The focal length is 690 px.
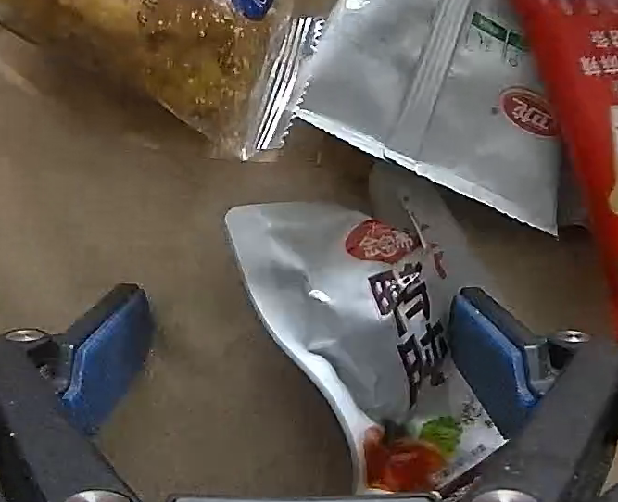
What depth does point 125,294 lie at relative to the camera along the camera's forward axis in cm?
13.1

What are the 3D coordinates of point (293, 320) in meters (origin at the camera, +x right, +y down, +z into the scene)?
(-0.003, 0.015, 0.148)

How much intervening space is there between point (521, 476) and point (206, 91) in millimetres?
114

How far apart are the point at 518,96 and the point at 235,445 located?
10.6 centimetres

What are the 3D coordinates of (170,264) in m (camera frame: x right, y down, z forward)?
(-0.033, 0.004, 0.164)

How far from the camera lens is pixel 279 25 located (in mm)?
150

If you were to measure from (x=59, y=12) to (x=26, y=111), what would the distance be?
0.036 meters

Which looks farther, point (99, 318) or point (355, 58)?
point (355, 58)

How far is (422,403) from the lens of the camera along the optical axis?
0.486 ft

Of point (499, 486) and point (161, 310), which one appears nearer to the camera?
point (499, 486)

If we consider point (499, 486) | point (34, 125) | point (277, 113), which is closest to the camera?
point (499, 486)

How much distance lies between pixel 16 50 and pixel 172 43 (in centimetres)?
6.1

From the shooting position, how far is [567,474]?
0.066 metres

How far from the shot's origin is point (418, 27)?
15.8 centimetres

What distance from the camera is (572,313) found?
168 millimetres

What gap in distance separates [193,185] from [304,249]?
0.036 meters

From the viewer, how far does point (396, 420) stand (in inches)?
5.78

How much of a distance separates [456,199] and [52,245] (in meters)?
0.102

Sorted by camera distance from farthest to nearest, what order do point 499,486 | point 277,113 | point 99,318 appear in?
point 277,113 → point 99,318 → point 499,486

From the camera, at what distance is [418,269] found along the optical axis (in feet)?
0.492

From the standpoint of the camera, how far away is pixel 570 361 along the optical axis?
0.091 m

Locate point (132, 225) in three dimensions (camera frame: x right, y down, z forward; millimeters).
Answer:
(-43, -6, 165)

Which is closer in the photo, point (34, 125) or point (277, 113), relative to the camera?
point (277, 113)
